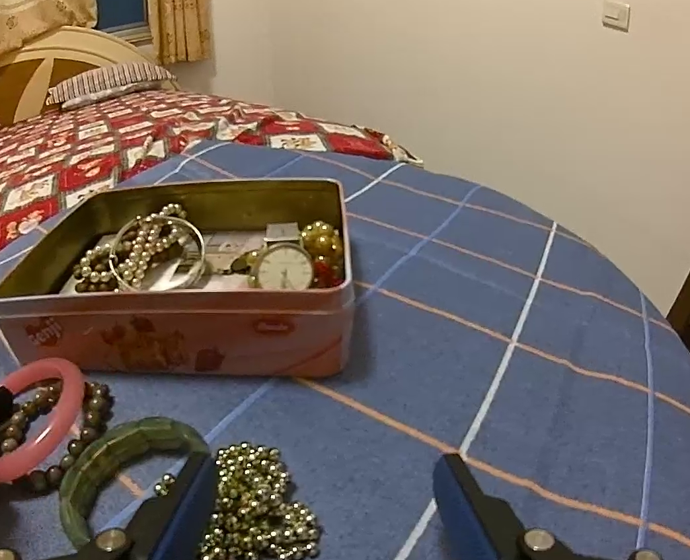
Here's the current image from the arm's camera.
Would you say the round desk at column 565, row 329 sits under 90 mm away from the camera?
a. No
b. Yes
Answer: a. No
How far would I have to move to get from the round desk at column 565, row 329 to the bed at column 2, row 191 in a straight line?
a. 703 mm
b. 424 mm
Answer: a. 703 mm
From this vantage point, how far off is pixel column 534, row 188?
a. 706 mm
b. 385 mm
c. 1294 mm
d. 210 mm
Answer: c. 1294 mm
